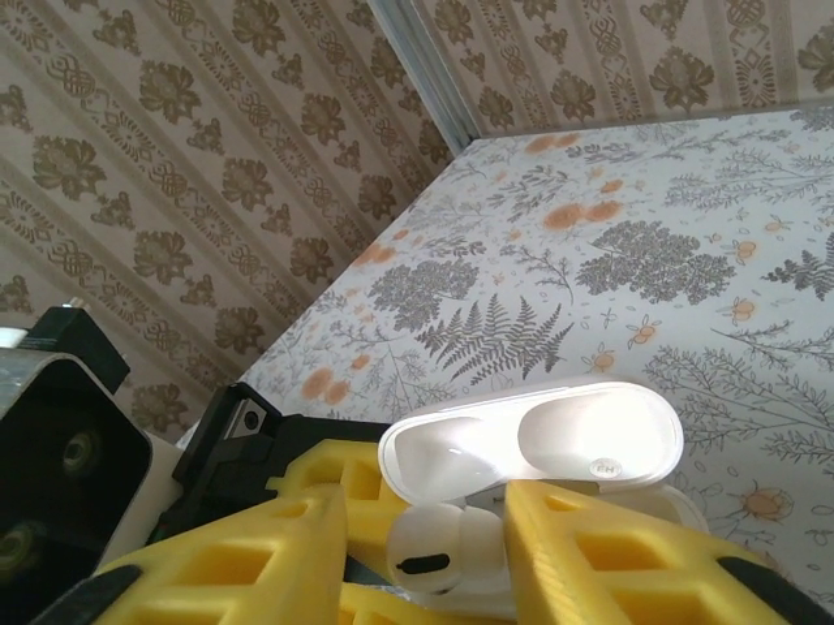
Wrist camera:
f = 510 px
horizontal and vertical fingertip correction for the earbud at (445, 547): 0.3 centimetres to the right and 0.4 centimetres down.
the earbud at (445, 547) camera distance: 9.0 centimetres.
